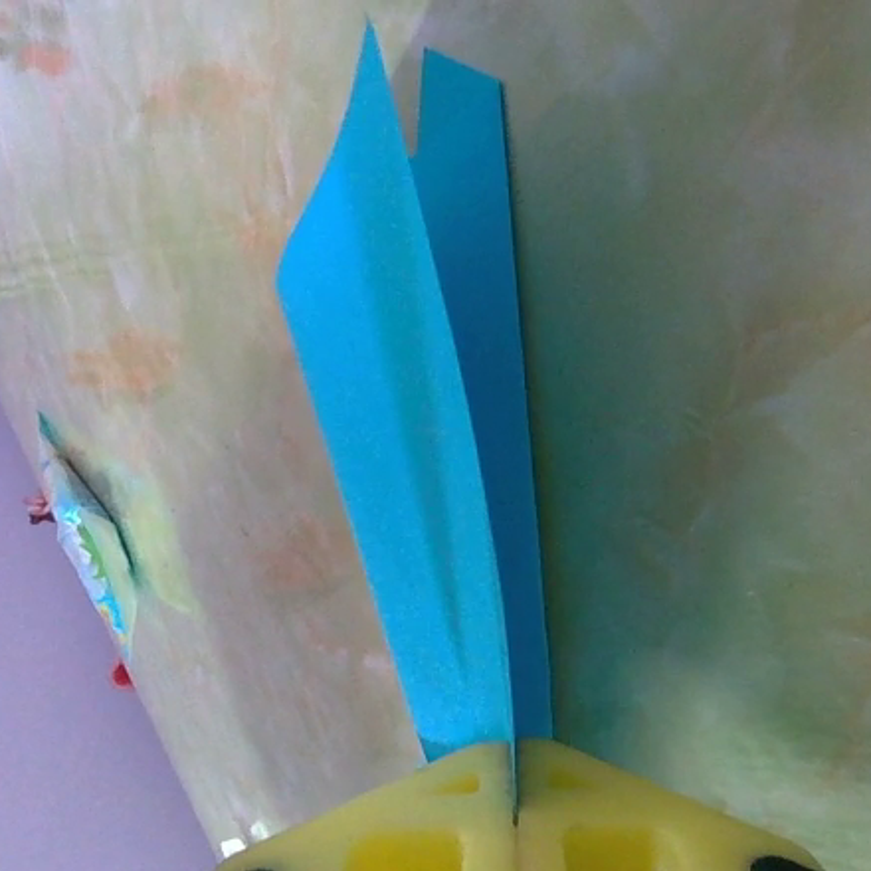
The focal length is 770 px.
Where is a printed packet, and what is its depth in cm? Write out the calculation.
Pixel: (94, 545)
Edge pixels: (68, 555), (117, 529)
Apparent size = √((117 − 68)² + (555 − 529)²) = 55 px
Real size ≈ 2.9 cm
Distance from the camera = focal length × real size / apparent size = 770 × 2.9 / 55 = 40.6 cm
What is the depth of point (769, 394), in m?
0.081
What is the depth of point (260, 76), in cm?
13.7
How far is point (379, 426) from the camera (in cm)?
13.6
